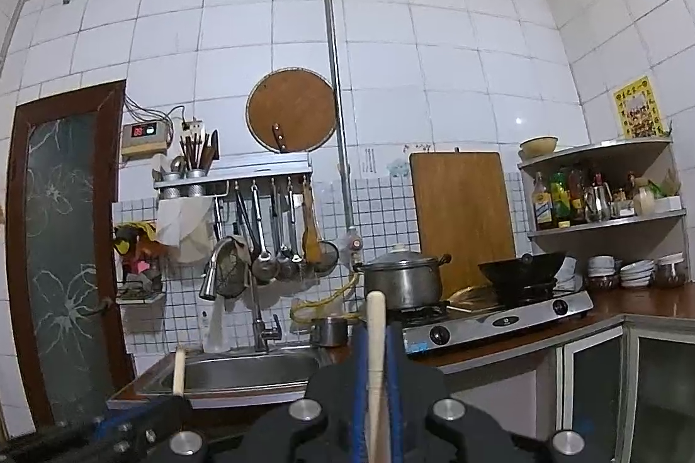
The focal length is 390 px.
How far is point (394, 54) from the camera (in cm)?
160.9
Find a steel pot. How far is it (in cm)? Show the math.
Pixel: (405, 276)
Edge pixels: (364, 279), (440, 279)
Span in pixels = 440 - 364 = 76 px
Physical span ~ 23.1 cm
Depth = focal length * physical span / span in pixels = 390 * 23.1 / 76 = 118.5 cm
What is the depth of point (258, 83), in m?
1.438
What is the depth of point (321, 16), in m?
1.548
